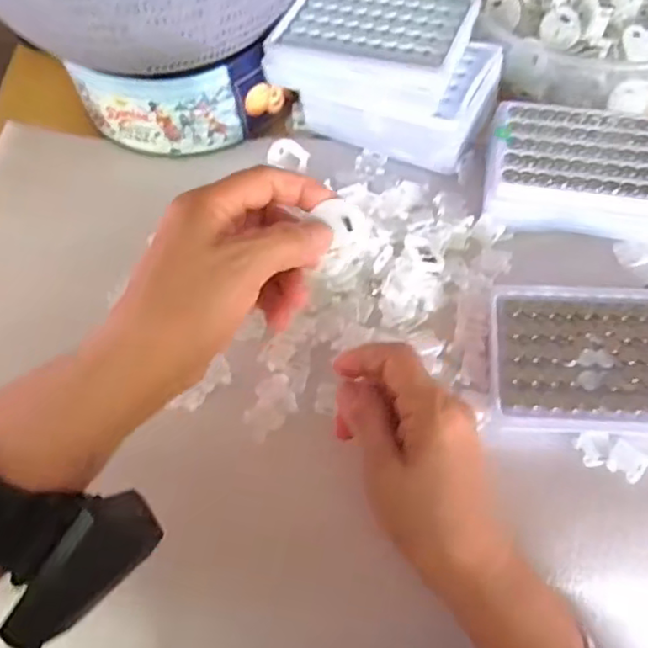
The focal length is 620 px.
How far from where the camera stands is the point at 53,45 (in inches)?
17.27

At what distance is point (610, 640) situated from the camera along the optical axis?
1.082ft

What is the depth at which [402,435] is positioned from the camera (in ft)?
1.012

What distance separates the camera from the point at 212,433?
385 mm

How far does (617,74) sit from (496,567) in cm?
39.6

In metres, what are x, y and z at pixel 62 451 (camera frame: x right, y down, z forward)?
(-0.109, 0.054, 0.274)

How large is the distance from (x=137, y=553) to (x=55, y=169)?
34.3cm

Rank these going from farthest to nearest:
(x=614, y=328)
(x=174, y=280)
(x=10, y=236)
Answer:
(x=10, y=236) → (x=614, y=328) → (x=174, y=280)

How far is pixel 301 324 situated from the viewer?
16.44 inches

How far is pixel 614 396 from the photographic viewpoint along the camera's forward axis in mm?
358

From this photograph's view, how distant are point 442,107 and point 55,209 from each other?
30.8 centimetres

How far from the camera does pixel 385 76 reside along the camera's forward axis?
1.348 feet

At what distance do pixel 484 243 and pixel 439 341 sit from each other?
3.36 inches

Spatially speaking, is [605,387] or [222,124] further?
[222,124]

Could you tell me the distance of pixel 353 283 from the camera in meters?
0.426

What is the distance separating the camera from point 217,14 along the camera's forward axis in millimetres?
400

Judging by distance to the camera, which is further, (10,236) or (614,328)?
(10,236)

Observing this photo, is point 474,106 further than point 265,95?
No

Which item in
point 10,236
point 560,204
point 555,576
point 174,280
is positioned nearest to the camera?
point 174,280

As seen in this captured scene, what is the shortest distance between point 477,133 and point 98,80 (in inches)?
11.12

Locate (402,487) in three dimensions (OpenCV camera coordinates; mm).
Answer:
(39, 80, 301)

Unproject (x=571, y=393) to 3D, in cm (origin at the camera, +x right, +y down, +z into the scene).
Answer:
(15.0, 4.2, 36.1)

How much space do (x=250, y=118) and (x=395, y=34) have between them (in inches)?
5.55
